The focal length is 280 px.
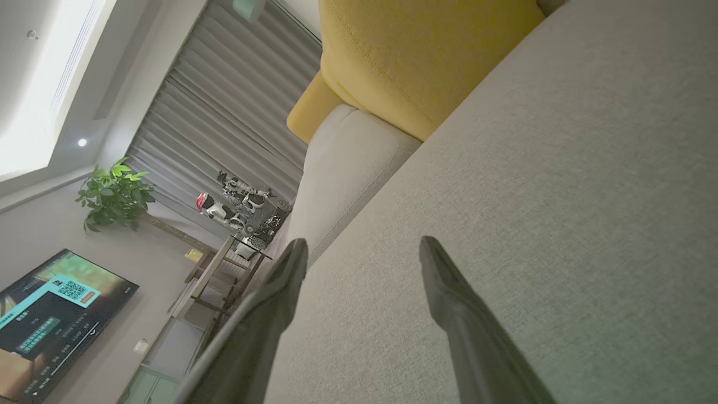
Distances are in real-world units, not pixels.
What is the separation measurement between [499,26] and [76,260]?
11.557ft

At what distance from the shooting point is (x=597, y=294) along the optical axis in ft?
0.476

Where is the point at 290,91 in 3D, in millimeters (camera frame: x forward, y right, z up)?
(3469, -876, 1677)

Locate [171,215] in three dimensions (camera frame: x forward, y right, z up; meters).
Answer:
(3.770, -2.598, 0.129)

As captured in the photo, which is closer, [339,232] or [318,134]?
[339,232]

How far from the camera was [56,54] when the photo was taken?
2292 mm

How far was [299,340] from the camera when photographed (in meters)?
0.364

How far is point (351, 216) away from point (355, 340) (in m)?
0.439

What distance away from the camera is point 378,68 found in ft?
1.713

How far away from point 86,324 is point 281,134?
2778 millimetres

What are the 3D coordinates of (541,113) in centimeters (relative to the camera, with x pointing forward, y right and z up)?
(25.2, 16.8, 10.3)

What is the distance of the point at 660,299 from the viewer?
0.124 m

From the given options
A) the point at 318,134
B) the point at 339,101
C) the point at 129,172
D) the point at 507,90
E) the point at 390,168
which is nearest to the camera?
the point at 507,90

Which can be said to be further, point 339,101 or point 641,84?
point 339,101

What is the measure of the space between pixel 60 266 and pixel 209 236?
175.1 centimetres

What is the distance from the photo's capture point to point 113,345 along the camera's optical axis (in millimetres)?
2197

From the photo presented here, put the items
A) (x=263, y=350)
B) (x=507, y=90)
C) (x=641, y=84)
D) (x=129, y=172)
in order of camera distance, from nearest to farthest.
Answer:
(x=263, y=350)
(x=641, y=84)
(x=507, y=90)
(x=129, y=172)

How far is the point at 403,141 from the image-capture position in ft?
2.242

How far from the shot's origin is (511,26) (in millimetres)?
493

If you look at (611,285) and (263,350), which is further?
(611,285)

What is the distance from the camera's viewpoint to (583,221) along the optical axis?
17.0 cm

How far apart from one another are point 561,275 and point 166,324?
2897 mm

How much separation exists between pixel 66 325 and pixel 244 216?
202.3cm
